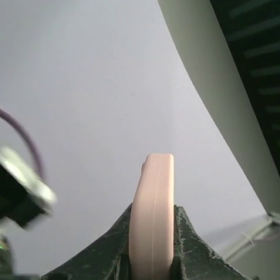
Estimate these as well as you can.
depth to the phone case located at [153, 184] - 0.115 meters
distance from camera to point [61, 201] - 0.781 meters
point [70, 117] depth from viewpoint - 0.791 meters
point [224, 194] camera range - 0.912 meters
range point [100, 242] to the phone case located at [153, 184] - 0.028 meters
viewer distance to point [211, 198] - 0.900 meters
